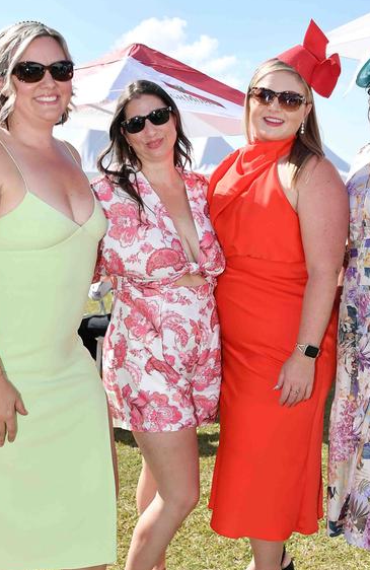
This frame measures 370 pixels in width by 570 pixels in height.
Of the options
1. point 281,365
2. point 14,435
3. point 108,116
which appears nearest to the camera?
point 14,435

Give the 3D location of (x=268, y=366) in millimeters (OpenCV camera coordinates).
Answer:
(300, 294, 2562)

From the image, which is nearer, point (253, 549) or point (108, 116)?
point (253, 549)

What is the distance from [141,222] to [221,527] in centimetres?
116

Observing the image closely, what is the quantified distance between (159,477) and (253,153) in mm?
1230

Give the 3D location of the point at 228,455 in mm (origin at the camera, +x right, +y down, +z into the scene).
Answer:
(162, 633, 2636)

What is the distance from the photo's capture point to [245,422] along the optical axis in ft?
8.52

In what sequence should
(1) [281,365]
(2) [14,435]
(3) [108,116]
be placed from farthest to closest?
1. (3) [108,116]
2. (1) [281,365]
3. (2) [14,435]

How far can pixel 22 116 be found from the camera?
2194 mm

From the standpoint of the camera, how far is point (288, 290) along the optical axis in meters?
2.52

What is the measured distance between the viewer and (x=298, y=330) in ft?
8.33

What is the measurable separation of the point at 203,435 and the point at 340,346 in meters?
2.76

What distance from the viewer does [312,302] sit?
8.00 ft

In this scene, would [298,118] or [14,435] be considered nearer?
[14,435]

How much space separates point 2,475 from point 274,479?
3.17 feet

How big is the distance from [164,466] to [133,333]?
1.60 feet

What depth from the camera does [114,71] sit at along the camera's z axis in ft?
19.3

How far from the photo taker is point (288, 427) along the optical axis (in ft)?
8.46

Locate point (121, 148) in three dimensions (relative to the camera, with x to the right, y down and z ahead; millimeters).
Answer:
(-229, -491, 2589)

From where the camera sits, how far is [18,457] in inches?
87.8

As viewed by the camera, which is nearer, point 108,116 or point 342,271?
point 342,271

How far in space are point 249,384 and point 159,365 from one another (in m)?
0.35

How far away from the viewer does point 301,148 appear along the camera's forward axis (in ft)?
8.34
